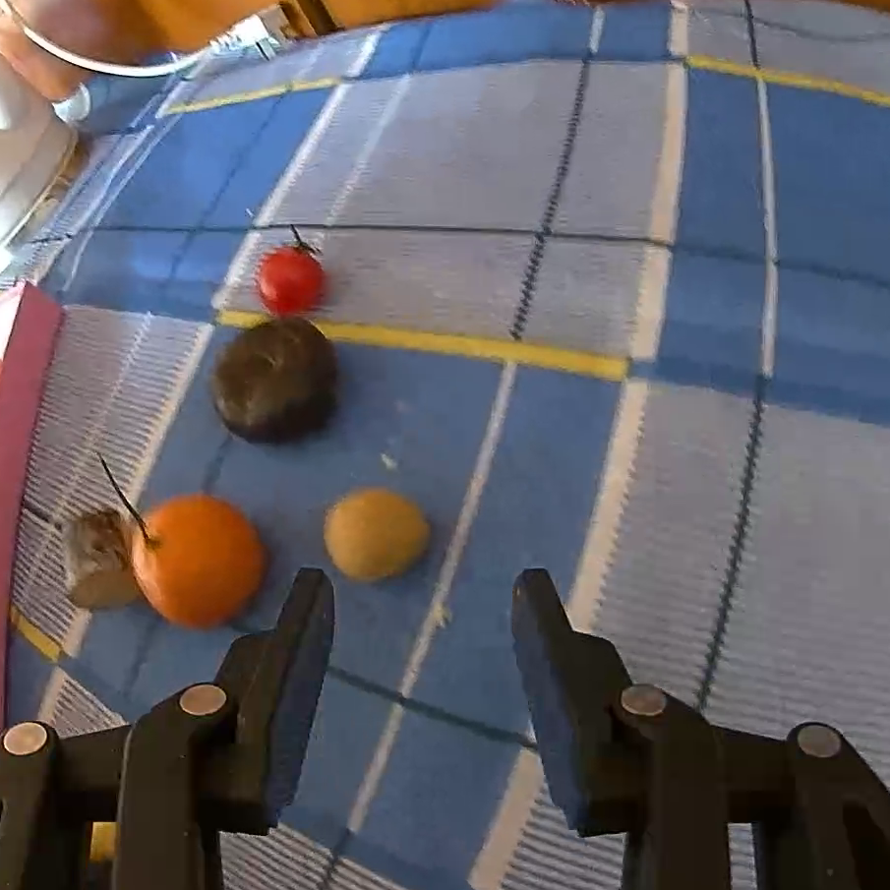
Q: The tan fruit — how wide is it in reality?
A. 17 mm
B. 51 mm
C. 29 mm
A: C
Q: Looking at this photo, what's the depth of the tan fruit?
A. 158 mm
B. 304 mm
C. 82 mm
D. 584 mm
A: A
